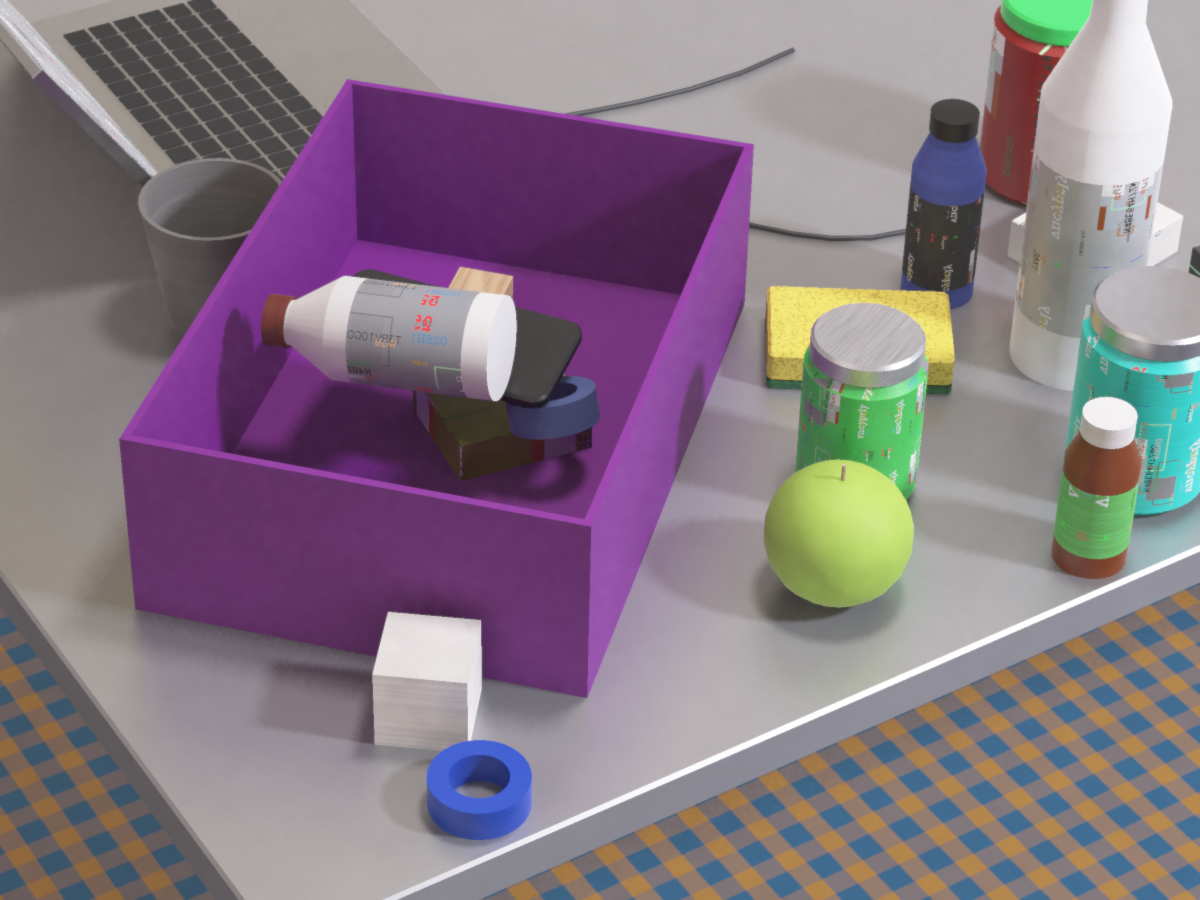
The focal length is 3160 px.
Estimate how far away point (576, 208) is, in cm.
197.6
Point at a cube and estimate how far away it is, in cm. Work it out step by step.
Position in the image: (426, 681)
Opposite edges: (420, 748), (432, 616)
Size in pixels = sqrt((432 - 420)^2 + (748 - 616)^2) = 133 px
True size: about 7.0 cm
Depth = focal length * true size / size in pixels = 3160 * 7.0 / 133 = 166.3 cm
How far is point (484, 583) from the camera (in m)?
1.673
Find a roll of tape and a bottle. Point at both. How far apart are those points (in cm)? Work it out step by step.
Roll of tape: at (559, 412), depth: about 180.0 cm
Bottle: at (399, 335), depth: about 175.5 cm
Offset across the image: about 9.8 cm
Depth offset = 180.0 - 175.5 = 4.5 cm
Total distance = sqrt(offset across the image^2 + depth offset^2) = sqrt(9.8^2 + 4.5^2) = 10.8 cm
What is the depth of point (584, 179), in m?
1.962
